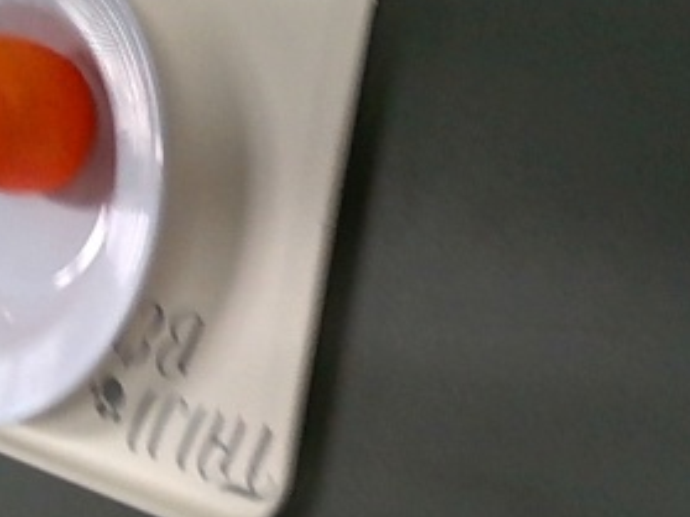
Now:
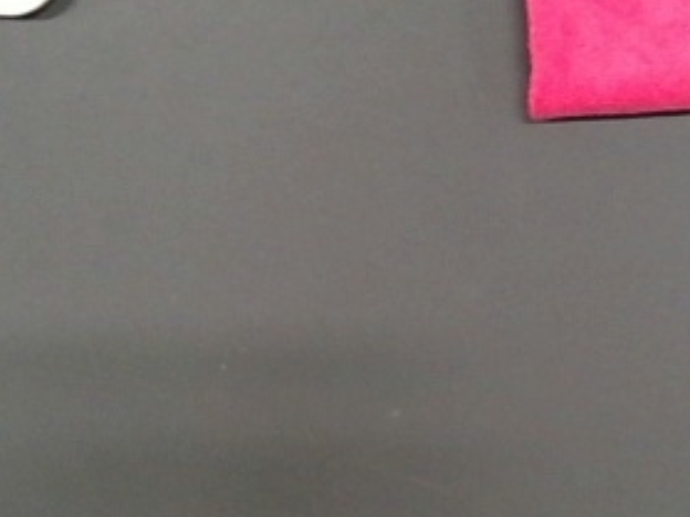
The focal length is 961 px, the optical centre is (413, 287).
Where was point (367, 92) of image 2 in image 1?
out of view
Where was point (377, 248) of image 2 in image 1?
out of view
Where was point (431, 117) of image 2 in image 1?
out of view
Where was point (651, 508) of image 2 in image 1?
out of view
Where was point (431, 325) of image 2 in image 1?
out of view
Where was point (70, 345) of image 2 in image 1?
out of view
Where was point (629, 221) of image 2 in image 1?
out of view
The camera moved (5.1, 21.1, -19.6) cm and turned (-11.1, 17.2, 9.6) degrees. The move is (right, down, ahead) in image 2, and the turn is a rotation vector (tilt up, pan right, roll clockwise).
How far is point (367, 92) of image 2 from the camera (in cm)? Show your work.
Same point in image 1: out of view, so can't triangulate
Depth by eye ≈ 54.9 cm
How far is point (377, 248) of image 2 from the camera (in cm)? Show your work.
Same point in image 1: out of view, so can't triangulate
Depth by eye ≈ 56.7 cm
